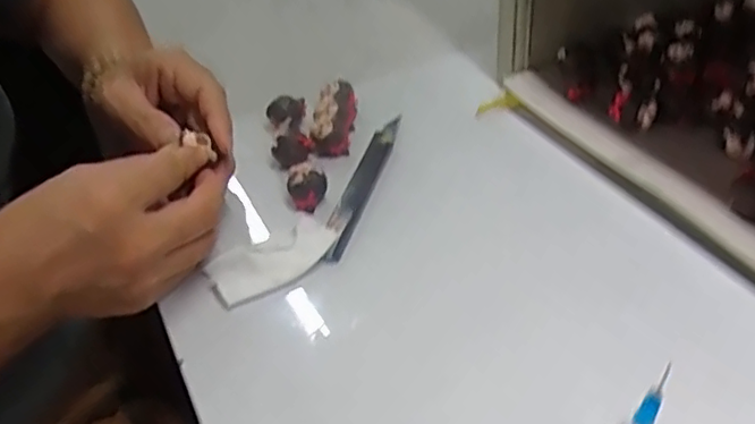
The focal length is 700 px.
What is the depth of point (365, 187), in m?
0.432
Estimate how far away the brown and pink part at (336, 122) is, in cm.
48.1
